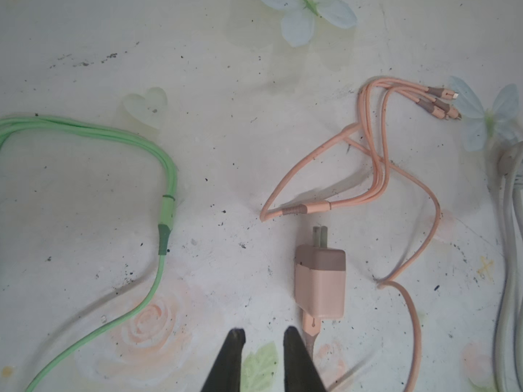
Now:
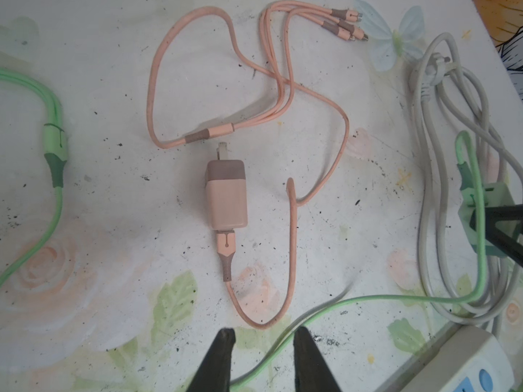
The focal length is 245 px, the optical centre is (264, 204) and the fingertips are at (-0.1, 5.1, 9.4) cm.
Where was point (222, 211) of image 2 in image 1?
[323, 302]
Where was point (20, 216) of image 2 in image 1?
[135, 273]
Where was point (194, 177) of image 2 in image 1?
[285, 248]
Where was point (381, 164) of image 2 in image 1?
[463, 249]
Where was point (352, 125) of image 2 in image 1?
[440, 209]
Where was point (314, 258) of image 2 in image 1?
[389, 342]
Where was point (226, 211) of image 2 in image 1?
[327, 302]
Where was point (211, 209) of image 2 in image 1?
[312, 297]
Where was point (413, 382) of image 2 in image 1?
out of view
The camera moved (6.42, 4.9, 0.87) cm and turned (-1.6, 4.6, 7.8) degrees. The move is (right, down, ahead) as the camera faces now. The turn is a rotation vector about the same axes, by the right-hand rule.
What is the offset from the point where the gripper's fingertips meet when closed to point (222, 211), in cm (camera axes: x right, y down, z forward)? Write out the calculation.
Same point in image 1: (323, 302)
Lens distortion: small
Without the rotation = (323, 302) rotated by (1.6, -4.6, -7.8) degrees = (314, 285)
Shift in x = 314 − 222 = 92 px
Pixels from centre = 314 − 264 = 50 px
Depth = (focal length × move right − pixels from centre × move ahead) / shift = (245 × 6.42 − 50 × 0.87) / 92 = (1572.9 − 43.5) / 92 = 1529.4 / 92 = 16.6 cm
Right of the camera = (x − centre x) × depth / focal length = (222 − 264) × 16.6 / 245 = -2.8 cm
Down from the camera = (y − centre y) × depth / focal length = (211 − 204) × 16.6 / 245 = 0.5 cm
Offset = (right, down, depth) − fingertips = (-2.8, 0.5, 16.6) − (-0.1, 5.1, 9.4) = (-2.7, -4.6, 7.2) cm
Is that point where the fingertips would close? no
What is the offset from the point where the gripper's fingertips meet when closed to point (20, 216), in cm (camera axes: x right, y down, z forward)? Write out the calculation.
Same point in image 1: (135, 273)
Lens distortion: small
Without the rotation = (135, 273) rotated by (1.6, -4.6, -7.8) degrees = (121, 287)
Shift in x = 121 − 20 = 101 px
Pixels from centre = 121 − 264 = -143 px
Depth = (focal length × move right − pixels from centre × move ahead) / shift = (245 × 6.42 − (-143) × 0.87) / 101 = (1572.9 − (-124.41)) / 101 = 1697.31 / 101 = 16.8 cm
Right of the camera = (x − centre x) × depth / focal length = (20 − 264) × 16.8 / 245 = -16.7 cm
Down from the camera = (y − centre y) × depth / focal length = (216 − 204) × 16.8 / 245 = 0.8 cm
Offset = (right, down, depth) − fingertips = (-16.7, 0.8, 16.8) − (-0.1, 5.1, 9.4) = (-16.6, -4.3, 7.4) cm
Is that point where the fingertips would close? no
